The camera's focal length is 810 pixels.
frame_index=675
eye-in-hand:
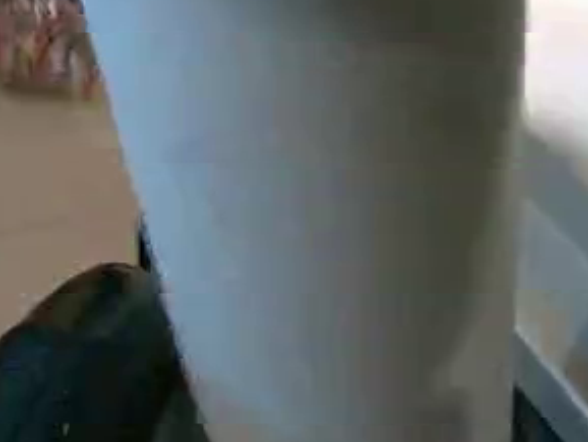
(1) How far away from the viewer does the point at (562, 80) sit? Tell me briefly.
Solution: Close to 13.2 inches.
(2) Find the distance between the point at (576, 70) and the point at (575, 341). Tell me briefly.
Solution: Best guess: 5.1 inches.
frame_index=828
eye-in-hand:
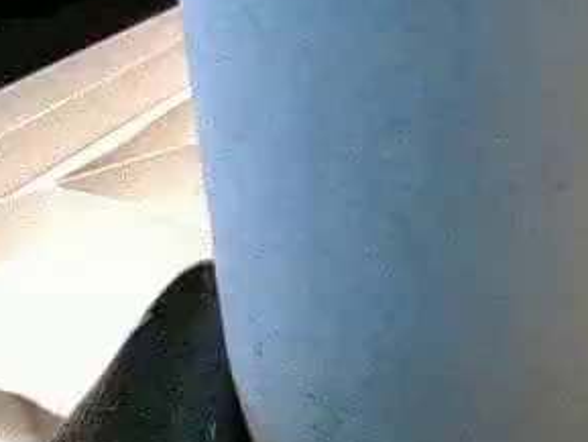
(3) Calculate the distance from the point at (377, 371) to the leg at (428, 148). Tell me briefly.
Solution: About 0.7 inches apart.
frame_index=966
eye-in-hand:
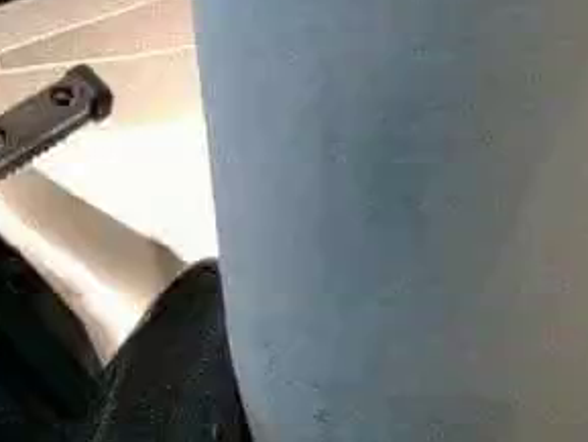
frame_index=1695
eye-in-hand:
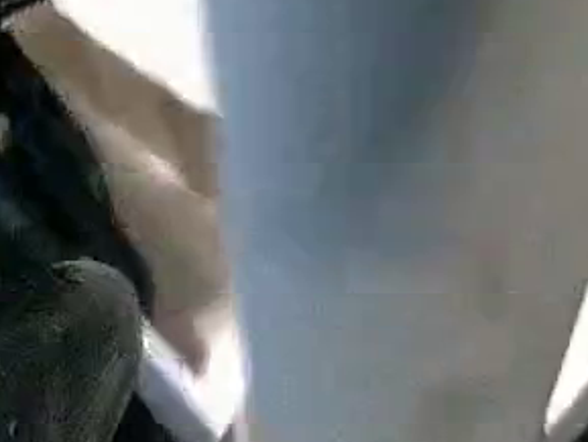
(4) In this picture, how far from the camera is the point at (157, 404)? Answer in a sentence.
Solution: It's 8.4 inches away.
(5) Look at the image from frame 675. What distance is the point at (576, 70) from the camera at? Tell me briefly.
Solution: 13.3 inches.
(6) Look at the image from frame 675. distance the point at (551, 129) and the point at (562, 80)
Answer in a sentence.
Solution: It comes to 1.2 inches.
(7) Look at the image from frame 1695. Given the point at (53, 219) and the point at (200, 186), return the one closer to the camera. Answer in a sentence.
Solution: Pretty sure it's the point at (53, 219).
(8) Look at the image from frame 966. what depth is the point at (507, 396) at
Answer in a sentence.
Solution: Its depth is about 2.5 inches.
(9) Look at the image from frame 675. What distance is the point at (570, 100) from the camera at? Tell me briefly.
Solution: About 12.9 inches from the camera.
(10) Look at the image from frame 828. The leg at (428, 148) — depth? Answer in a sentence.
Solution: The depth is 2.0 inches.
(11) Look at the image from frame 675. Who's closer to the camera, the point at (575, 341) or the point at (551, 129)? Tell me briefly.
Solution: Going with the point at (575, 341).
